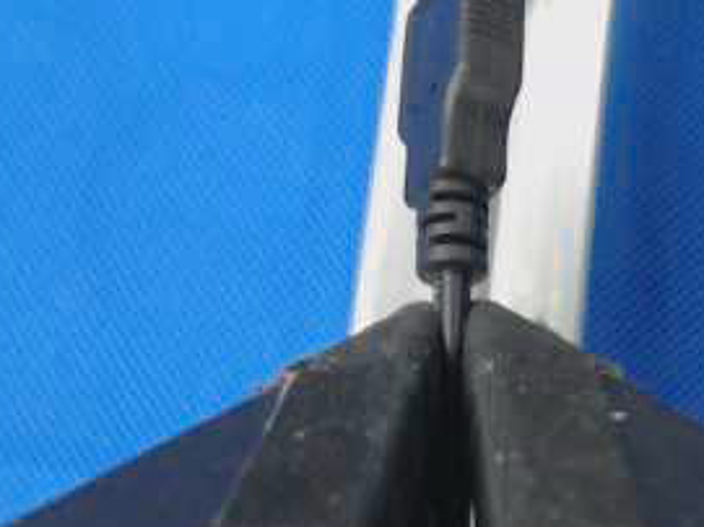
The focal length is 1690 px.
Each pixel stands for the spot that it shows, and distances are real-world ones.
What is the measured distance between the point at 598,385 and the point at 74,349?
0.133m

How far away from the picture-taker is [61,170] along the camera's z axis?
0.251 m

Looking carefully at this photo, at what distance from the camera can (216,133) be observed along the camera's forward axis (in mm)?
254

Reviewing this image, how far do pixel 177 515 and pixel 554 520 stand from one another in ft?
0.072

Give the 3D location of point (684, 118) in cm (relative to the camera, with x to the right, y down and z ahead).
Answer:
(5.1, -2.2, 25.5)

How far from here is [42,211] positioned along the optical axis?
0.816ft

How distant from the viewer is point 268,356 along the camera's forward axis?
24.1 cm

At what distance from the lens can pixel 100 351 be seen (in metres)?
0.241

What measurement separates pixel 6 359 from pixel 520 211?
0.076 metres

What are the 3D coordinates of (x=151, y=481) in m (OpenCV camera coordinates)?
(-0.012, 0.013, 0.105)

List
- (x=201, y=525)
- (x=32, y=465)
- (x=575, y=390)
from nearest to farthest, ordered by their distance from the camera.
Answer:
(x=201, y=525) < (x=575, y=390) < (x=32, y=465)

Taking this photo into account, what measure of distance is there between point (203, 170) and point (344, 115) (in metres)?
0.023

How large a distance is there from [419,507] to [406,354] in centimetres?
1.2

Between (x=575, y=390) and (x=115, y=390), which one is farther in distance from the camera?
(x=115, y=390)

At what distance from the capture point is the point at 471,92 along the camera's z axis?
142mm

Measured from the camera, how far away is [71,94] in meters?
0.255

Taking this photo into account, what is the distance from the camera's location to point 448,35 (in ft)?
0.481

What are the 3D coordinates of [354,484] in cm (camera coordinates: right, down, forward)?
(0.0, 1.3, 10.0)

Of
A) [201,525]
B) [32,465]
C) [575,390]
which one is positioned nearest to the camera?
[201,525]

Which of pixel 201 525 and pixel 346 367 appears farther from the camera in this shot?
pixel 346 367

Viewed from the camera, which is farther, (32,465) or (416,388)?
(32,465)

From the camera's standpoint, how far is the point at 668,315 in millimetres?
244
